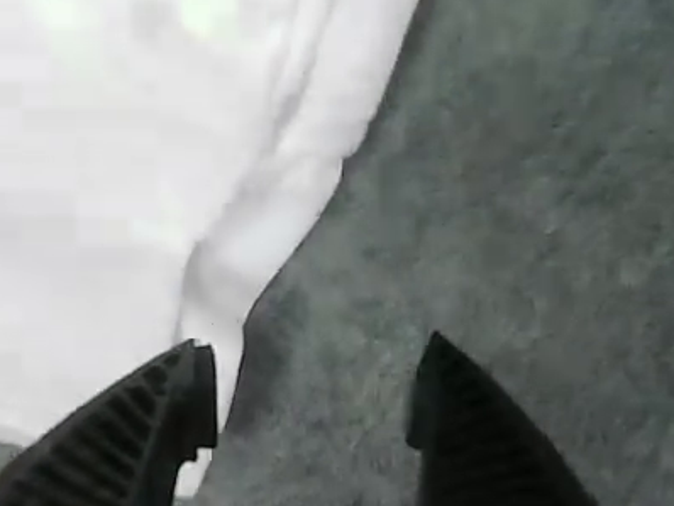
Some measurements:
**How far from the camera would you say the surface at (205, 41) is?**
14.5 cm

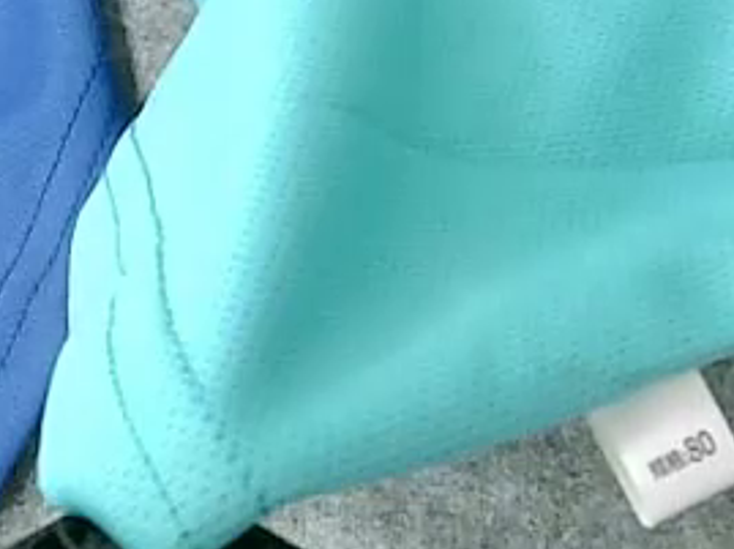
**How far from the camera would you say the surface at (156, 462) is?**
12.2 cm

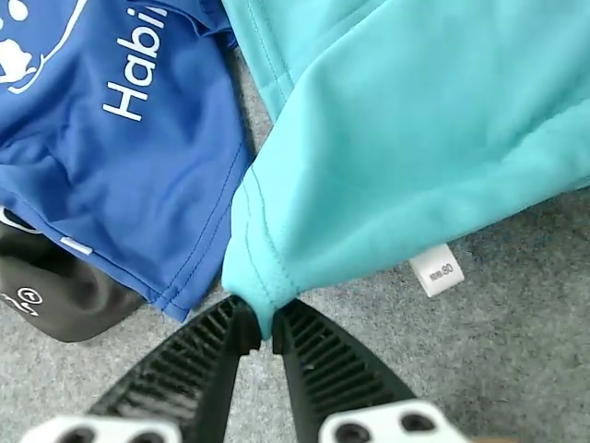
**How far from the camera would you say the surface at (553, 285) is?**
18.7 cm

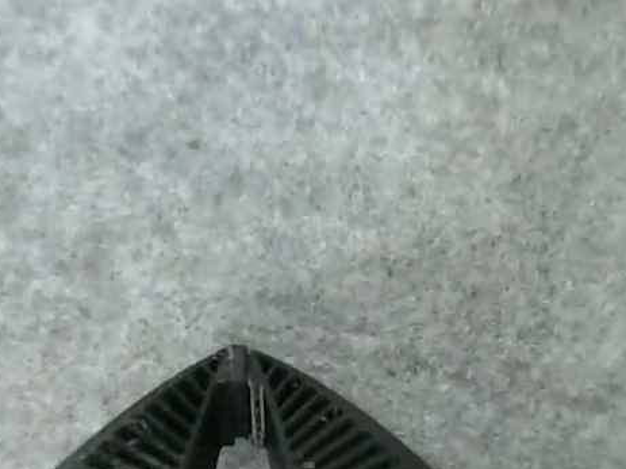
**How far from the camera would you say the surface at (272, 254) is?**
12.4 cm

